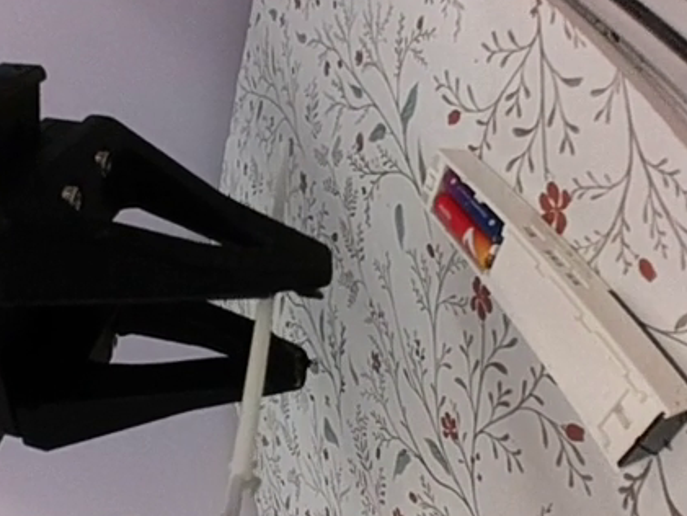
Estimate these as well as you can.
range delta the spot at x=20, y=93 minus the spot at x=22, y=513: -49.4 centimeters.
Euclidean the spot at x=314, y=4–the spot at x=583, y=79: 29.2 centimeters.
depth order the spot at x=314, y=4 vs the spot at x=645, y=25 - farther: The spot at x=314, y=4.
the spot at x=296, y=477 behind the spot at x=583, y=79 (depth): 34.2 centimeters.
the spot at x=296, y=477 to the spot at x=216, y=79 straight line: 51.3 centimeters.
